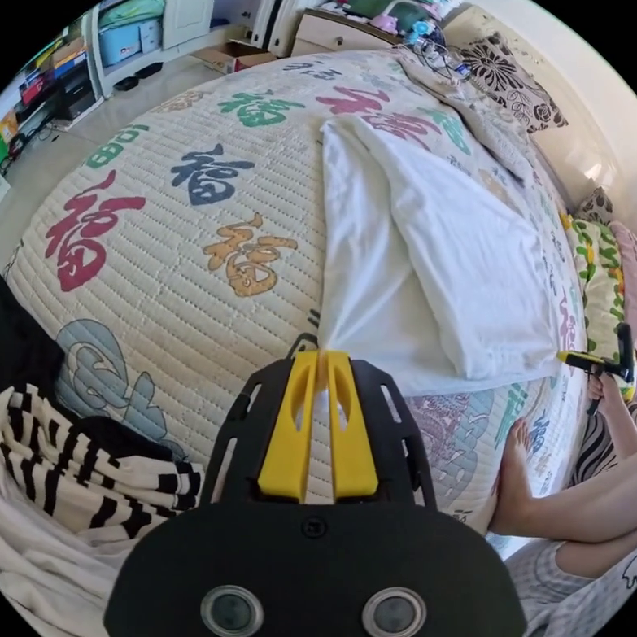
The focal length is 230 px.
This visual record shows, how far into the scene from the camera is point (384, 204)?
0.267 m

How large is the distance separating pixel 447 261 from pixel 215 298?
11.06 inches

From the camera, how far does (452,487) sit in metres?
0.235

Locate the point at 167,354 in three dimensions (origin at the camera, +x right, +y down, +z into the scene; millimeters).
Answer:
(-132, 28, 173)

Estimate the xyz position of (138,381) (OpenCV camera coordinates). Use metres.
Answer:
(-0.163, 0.052, 0.163)

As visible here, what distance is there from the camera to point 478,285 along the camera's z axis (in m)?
0.294

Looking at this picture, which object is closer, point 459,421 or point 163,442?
point 163,442

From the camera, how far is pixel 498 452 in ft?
0.924

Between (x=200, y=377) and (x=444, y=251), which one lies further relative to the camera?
(x=444, y=251)

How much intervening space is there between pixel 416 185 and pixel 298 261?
0.715ft

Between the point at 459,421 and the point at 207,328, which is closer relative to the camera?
the point at 207,328

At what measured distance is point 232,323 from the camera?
190mm

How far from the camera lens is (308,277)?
8.45 inches

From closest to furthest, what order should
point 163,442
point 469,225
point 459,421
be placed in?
point 163,442 < point 459,421 < point 469,225

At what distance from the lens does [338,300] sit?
21.3 cm

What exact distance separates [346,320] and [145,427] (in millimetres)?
219

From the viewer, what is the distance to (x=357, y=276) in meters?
0.226

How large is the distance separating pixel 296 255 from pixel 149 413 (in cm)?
20.2

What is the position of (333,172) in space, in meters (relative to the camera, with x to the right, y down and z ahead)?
(0.017, -0.180, 0.253)

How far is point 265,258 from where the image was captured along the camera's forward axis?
0.680ft

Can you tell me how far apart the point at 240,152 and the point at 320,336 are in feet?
0.802

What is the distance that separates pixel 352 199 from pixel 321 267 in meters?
0.104

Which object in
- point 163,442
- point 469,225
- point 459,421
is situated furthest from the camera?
point 469,225
